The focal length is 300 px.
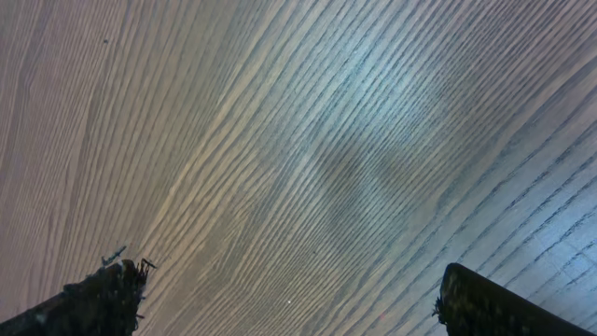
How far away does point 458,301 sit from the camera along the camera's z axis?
0.09 m

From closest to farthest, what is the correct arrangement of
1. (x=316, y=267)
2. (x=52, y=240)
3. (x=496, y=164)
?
(x=496, y=164) < (x=316, y=267) < (x=52, y=240)

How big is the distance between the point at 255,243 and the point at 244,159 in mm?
70

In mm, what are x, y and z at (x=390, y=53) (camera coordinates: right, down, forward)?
(58, -70, 186)

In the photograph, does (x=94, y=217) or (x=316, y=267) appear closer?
(x=316, y=267)

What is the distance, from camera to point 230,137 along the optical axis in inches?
9.43

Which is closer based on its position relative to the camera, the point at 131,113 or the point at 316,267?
the point at 316,267

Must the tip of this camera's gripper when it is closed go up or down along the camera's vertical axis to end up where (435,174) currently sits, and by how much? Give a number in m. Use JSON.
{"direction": "up", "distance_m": 0.030}

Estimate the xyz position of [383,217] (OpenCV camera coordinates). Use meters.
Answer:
(0.060, 0.034, 0.207)

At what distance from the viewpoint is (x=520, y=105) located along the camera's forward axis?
0.17 metres

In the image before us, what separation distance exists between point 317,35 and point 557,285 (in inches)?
8.32

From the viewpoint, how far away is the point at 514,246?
0.18 metres

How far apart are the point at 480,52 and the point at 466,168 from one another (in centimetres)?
6.7

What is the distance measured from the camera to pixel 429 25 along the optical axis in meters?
0.18

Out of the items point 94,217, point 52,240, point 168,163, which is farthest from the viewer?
point 52,240

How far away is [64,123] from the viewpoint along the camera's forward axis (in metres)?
0.31

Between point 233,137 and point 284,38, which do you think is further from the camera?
point 233,137

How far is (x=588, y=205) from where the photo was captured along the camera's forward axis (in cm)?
16.4

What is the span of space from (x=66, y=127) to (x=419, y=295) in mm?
363

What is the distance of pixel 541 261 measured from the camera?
17.7cm

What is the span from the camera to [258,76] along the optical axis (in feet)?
0.72

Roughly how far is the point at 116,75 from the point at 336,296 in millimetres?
269

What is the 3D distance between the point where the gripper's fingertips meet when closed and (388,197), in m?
0.13

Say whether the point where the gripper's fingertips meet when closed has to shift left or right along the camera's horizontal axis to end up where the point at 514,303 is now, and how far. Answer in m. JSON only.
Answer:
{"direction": "right", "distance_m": 0.050}

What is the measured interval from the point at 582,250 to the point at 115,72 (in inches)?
14.41

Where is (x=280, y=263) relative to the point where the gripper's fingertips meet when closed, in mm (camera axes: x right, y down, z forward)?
(-12, 43, 150)

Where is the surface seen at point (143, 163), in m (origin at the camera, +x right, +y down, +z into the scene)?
(-0.142, -0.003, 0.280)
